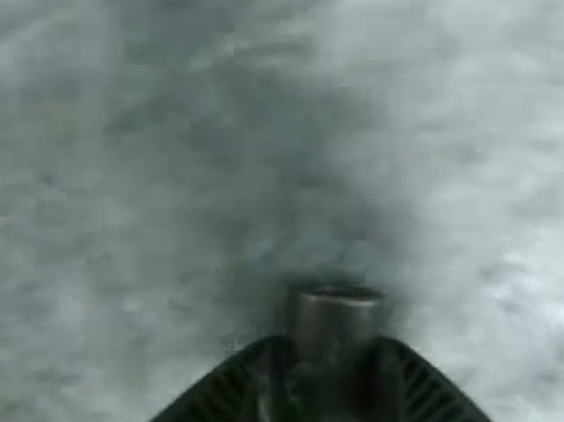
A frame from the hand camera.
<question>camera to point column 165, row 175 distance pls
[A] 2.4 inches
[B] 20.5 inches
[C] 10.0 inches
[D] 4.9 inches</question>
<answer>D</answer>
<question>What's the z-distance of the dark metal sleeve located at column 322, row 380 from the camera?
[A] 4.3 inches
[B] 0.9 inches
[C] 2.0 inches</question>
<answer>A</answer>
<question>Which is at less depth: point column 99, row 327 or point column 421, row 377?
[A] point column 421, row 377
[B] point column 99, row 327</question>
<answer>A</answer>
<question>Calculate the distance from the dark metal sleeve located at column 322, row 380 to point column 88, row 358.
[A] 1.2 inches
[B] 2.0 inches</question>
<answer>B</answer>
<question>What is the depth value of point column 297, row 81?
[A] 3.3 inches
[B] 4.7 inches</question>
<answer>B</answer>
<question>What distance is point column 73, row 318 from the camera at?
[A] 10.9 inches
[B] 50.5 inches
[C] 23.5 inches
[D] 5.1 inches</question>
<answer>D</answer>
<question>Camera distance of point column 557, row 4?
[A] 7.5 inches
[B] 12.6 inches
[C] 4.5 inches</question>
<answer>C</answer>
